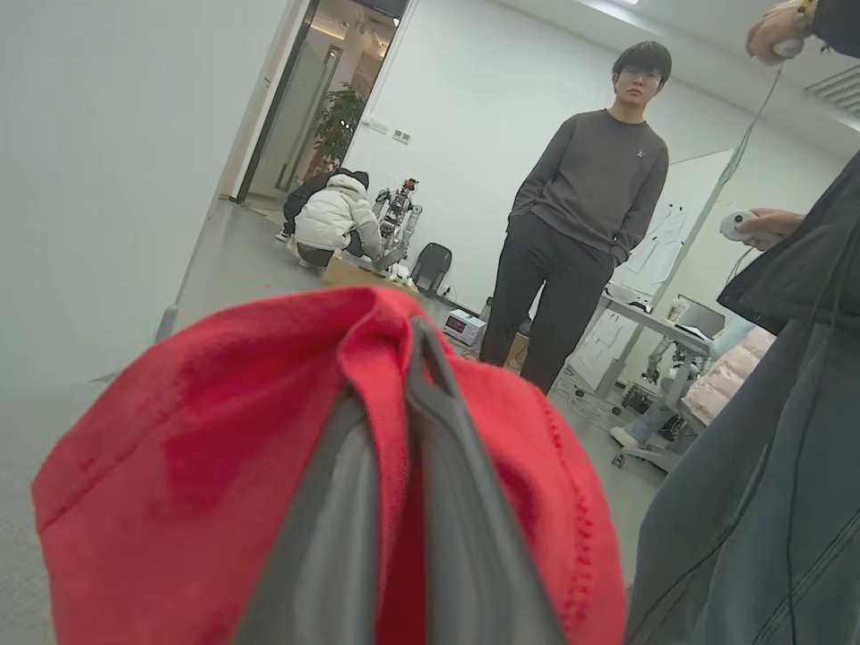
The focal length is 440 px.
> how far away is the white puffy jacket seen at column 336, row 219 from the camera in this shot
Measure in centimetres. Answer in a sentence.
The camera is separated from the white puffy jacket seen at column 336, row 219 by 312.0 centimetres.
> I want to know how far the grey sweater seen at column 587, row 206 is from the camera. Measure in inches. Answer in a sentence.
The distance from the camera to the grey sweater seen at column 587, row 206 is 73.3 inches.
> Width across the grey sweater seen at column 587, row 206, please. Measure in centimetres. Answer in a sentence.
The grey sweater seen at column 587, row 206 is roughly 52.2 centimetres across.
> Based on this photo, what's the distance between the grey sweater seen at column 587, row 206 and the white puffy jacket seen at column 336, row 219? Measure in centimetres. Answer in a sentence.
The 3D distance between the grey sweater seen at column 587, row 206 and the white puffy jacket seen at column 336, row 219 comes to 175.3 centimetres.
